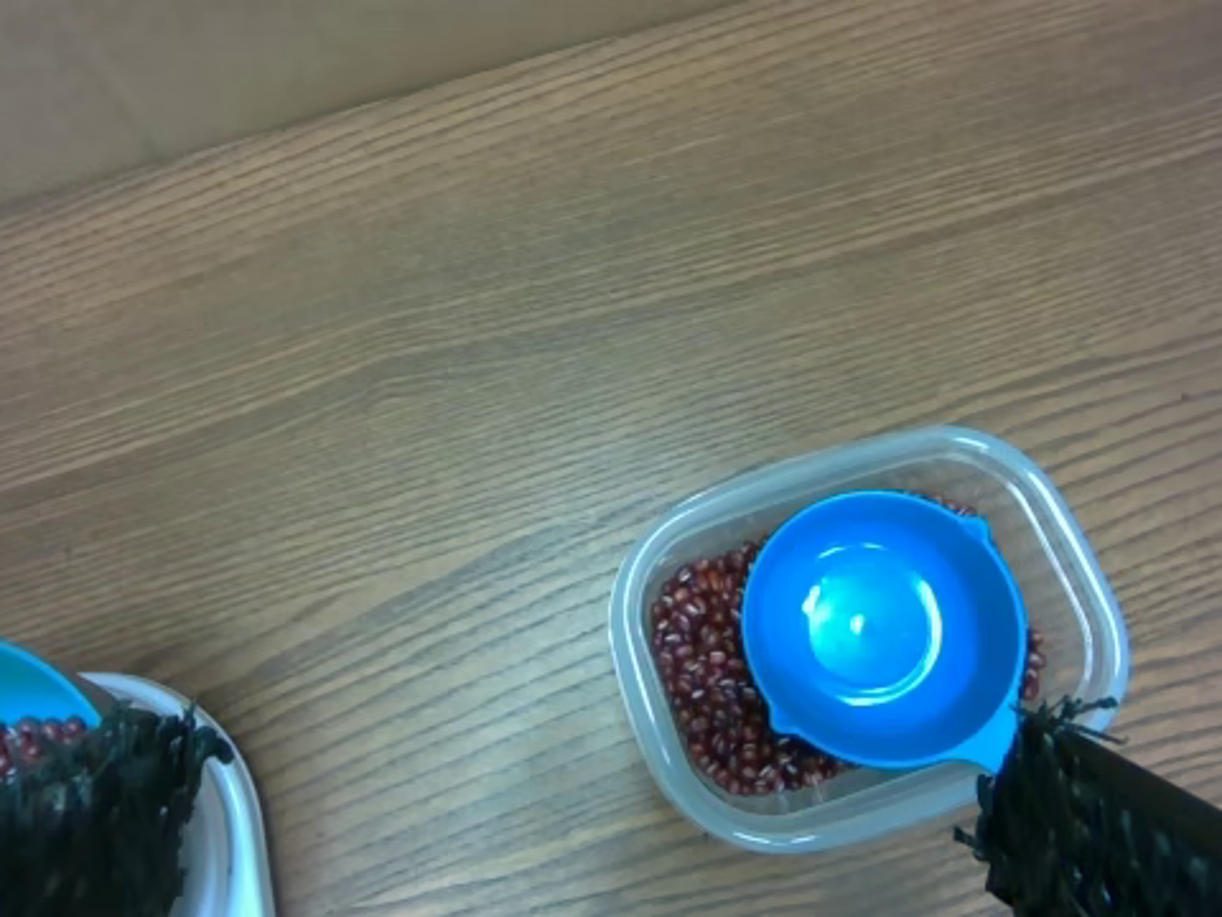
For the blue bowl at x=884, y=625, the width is 87 millimeters.
